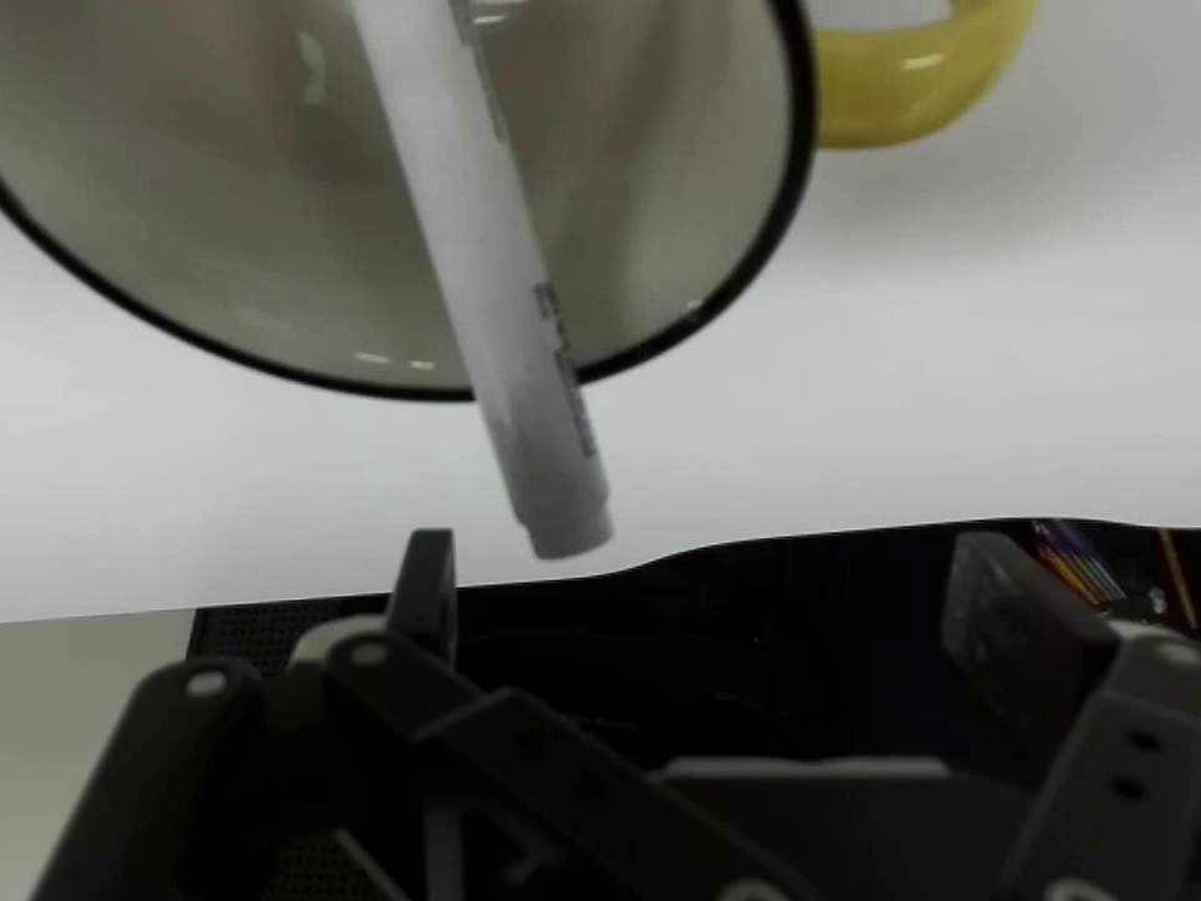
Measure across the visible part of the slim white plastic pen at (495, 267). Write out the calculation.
Physical size ≈ 1.5 cm
Edges: (440, 284), (542, 254)
Size in the image = sqrt((542 - 440)^2 + (284 - 254)^2) = 106 px
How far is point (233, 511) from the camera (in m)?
0.406
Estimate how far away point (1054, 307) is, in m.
0.261
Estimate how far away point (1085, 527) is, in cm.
63.8
